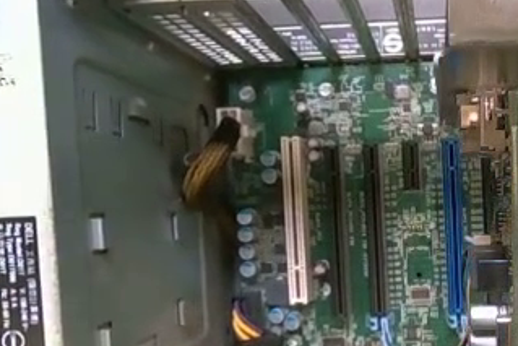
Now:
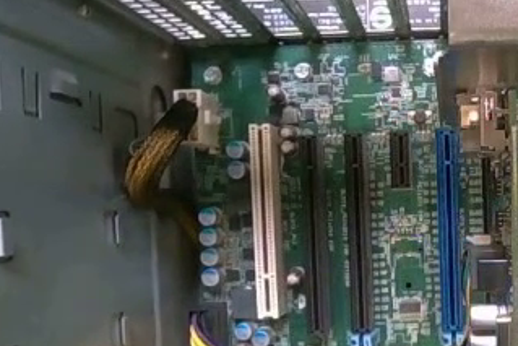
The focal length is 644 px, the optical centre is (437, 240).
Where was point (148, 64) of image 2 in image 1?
[196, 87]
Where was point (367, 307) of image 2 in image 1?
[383, 294]
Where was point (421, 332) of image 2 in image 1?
[430, 314]
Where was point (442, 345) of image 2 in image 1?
[449, 325]
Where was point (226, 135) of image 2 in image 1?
[259, 146]
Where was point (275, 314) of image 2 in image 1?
[304, 300]
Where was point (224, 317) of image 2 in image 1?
[260, 303]
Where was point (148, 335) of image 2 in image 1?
[198, 318]
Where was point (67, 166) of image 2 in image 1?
[140, 175]
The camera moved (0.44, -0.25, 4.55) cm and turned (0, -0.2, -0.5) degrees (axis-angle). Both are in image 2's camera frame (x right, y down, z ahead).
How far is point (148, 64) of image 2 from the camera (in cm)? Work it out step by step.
In image 1: (196, 87)
Lens distortion: small
Corrected for the turn = (196, 87) rotated by (0, 0.2, 0.5) degrees = (200, 85)
Parallax in x = 200 − 148 = 52 px
Pixels from centre = 200 − 437 = -237 px
Depth = (focal length × move right − pixels from centre × move ahead) ÷ parallax = (644 × 0.44 − (-237) × 4.55) ÷ 52 = (283.36 − (-1078.35)) ÷ 52 = 1361.71 ÷ 52 = 26.2 cm
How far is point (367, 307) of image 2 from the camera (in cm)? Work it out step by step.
In image 1: (383, 294)
Lens distortion: small
Corrected for the turn = (383, 294) rotated by (0, 0.2, 0.5) degrees = (385, 294)
Parallax in x = 385 − 367 = 18 px
Pixels from centre = 385 − 437 = -52 px
Depth = (focal length × move right − pixels from centre × move ahead) ÷ parallax = (644 × 0.44 − (-52) × 4.55) ÷ 18 = (283.36 − (-236.6)) ÷ 18 = 519.96 ÷ 18 = 28.9 cm
